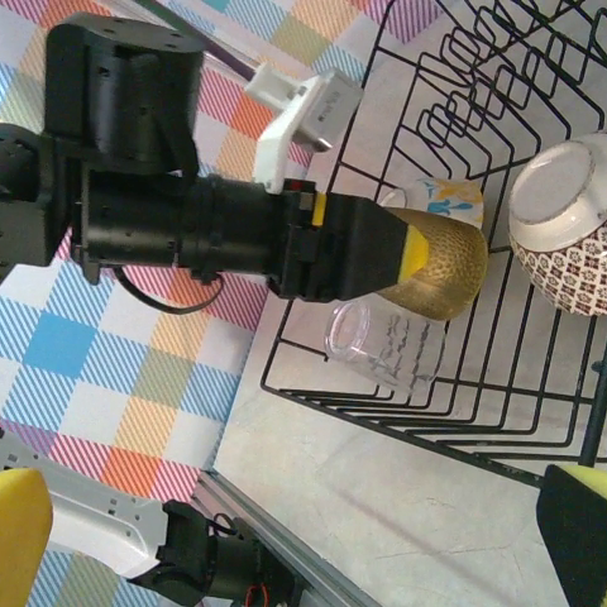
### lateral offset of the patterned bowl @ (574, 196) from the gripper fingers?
15.2 centimetres to the right.

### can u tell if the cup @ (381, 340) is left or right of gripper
Right.

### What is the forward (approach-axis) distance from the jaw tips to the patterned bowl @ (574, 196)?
19.6 centimetres.

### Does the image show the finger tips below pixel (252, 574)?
No.

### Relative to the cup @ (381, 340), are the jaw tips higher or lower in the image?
Lower.

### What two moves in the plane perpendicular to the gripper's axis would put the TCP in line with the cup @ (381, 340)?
7.2 centimetres to the right and 12.7 centimetres down.

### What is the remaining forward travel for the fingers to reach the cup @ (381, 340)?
27.3 centimetres.

